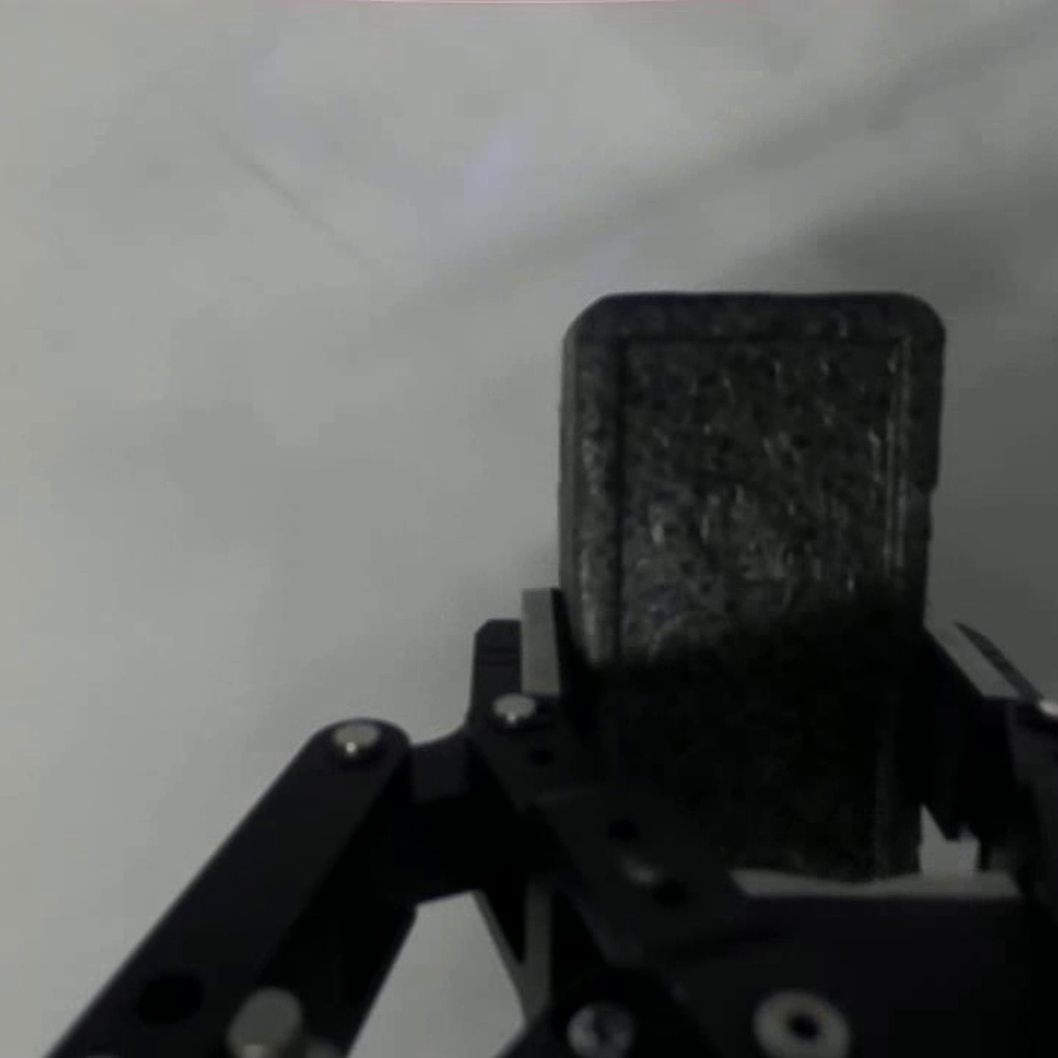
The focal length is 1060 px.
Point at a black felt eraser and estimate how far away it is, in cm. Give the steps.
Pixel: (747, 398)
Endpoints: (561, 571), (925, 589)
Span in pixels = sqrt((925 - 561)^2 + (589 - 571)^2) = 364 px
Physical span ≈ 4.9 cm
Distance from the camera = focal length * physical span / span in pixels = 1060 * 4.9 / 364 = 14.3 cm
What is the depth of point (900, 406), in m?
0.143
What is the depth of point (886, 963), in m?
0.090
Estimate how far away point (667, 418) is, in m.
0.142
